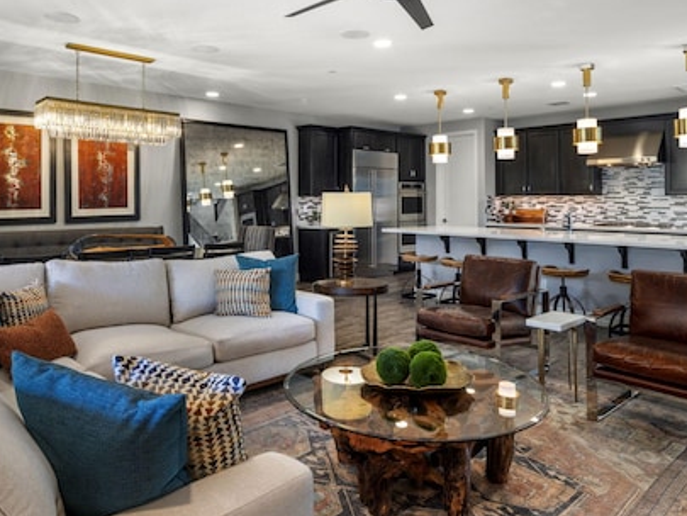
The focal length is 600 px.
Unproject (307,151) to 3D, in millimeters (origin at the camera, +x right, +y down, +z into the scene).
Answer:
(-537, -1564, 9012)

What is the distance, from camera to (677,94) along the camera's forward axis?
25.7 ft

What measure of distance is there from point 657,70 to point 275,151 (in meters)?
4.79

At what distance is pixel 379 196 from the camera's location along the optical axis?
9.87m

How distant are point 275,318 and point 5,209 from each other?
12.2 ft

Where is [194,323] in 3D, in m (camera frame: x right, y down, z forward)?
(-1.01, 0.45, 4.01)

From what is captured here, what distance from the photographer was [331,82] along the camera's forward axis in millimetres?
6670

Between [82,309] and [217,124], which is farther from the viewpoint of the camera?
[217,124]

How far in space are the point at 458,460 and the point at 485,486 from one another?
0.44 metres

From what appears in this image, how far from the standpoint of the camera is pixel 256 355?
12.7 ft

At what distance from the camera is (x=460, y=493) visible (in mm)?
2306

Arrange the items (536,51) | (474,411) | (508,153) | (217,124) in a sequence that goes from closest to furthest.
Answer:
1. (474,411)
2. (536,51)
3. (508,153)
4. (217,124)

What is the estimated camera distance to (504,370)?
118 inches

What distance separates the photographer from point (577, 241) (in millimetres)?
5844

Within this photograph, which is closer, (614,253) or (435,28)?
(435,28)

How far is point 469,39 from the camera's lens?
16.6 ft

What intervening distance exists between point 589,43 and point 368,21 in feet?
6.62

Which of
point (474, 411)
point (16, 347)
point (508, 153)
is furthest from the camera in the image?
point (508, 153)

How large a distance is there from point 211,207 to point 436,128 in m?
4.66

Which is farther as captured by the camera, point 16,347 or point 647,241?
point 647,241

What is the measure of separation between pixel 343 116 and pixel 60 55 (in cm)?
467

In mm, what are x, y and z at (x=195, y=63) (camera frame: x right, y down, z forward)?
(-1392, -1817, 5721)

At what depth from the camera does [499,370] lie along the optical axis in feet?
9.85
